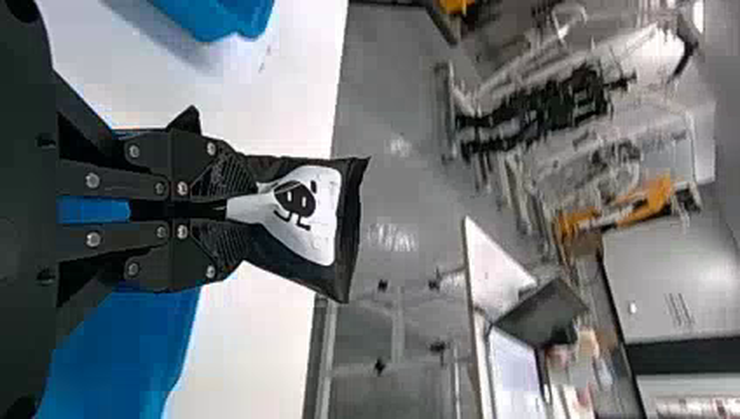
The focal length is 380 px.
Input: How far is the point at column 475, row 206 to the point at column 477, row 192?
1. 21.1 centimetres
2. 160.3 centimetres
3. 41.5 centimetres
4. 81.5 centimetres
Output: 1. 21.1 centimetres
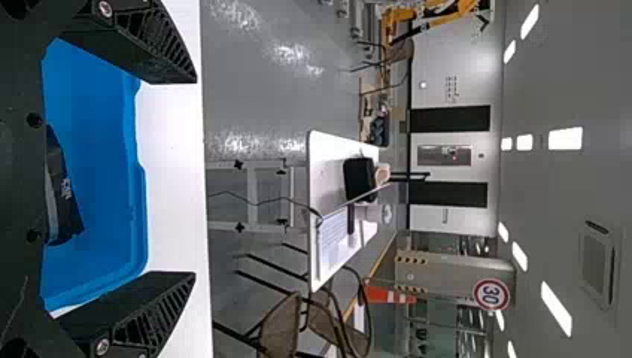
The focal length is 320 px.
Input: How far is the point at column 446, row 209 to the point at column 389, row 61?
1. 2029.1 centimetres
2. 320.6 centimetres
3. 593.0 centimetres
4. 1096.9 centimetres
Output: 3. 593.0 centimetres
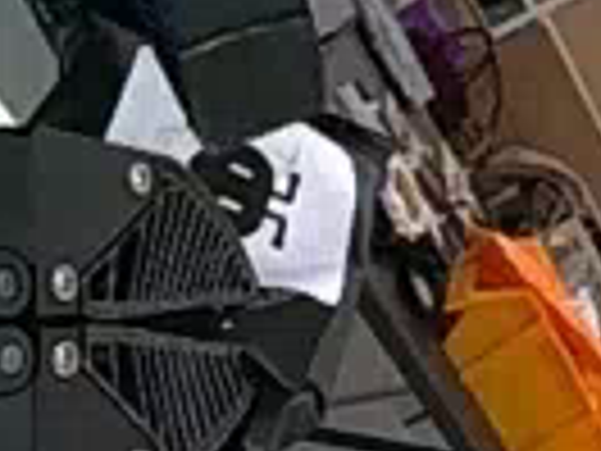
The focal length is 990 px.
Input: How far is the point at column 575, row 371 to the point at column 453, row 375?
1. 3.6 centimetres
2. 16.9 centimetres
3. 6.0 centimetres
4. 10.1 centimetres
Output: 2. 16.9 centimetres
